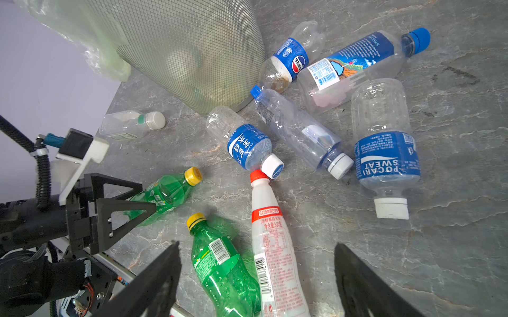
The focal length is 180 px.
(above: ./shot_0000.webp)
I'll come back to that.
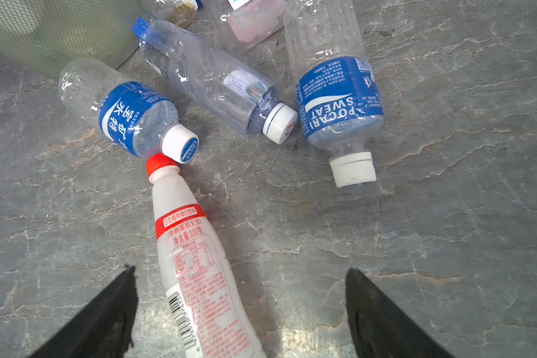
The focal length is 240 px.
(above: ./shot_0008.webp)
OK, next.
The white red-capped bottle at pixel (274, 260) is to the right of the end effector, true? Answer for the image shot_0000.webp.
Yep.
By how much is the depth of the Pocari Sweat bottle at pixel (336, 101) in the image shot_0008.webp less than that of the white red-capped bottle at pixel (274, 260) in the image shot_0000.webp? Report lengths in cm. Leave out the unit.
3.2
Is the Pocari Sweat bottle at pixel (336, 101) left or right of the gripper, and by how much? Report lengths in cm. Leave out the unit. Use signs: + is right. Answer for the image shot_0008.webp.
7.3
